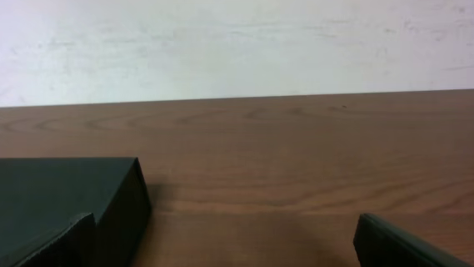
Would the hand remain short of the box at x=43, y=199 following a 30cm forward move along its axis? Answer yes or no.
no
Would a move to the left bring the gripper in line with the box at x=43, y=199? Answer yes or no.
yes
